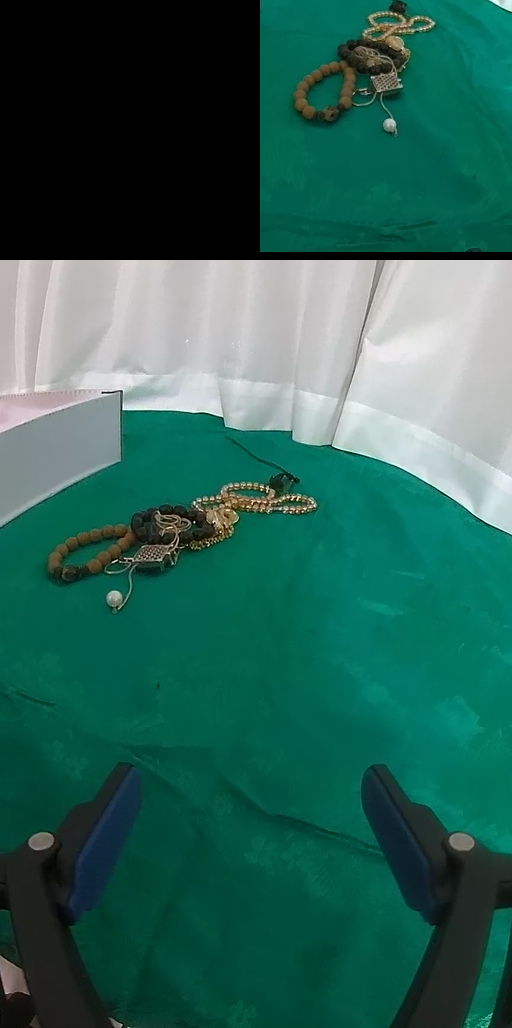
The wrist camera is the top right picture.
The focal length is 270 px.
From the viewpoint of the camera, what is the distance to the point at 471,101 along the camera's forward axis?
29.0cm

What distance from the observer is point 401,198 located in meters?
0.195

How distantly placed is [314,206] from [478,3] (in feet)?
1.795

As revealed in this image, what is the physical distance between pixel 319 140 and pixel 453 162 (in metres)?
0.113

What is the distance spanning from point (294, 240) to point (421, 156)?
0.122 meters

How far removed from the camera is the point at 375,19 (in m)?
0.370

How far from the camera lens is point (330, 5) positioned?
1.237 feet

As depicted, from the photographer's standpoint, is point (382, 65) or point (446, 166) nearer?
point (446, 166)

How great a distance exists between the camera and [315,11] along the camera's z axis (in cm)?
35.9

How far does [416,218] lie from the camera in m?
0.186

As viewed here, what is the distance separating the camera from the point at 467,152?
24.0cm

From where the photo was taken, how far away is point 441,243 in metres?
0.177

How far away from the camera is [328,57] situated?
0.947 feet

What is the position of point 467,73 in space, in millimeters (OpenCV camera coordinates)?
(101, -68, 326)

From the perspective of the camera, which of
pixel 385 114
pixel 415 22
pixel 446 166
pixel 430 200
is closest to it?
pixel 430 200

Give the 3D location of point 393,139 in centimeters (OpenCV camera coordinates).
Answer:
(0.6, 1.1, 23.1)

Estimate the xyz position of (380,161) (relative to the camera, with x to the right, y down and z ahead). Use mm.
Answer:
(-4, 28, 213)

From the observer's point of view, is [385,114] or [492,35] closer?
[385,114]

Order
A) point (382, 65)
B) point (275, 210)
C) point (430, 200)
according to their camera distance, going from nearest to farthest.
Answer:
point (275, 210) → point (430, 200) → point (382, 65)

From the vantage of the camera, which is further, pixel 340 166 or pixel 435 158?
pixel 435 158

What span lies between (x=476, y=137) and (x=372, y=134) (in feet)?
0.337

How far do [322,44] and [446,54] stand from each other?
0.515 ft

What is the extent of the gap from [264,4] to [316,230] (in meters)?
0.349
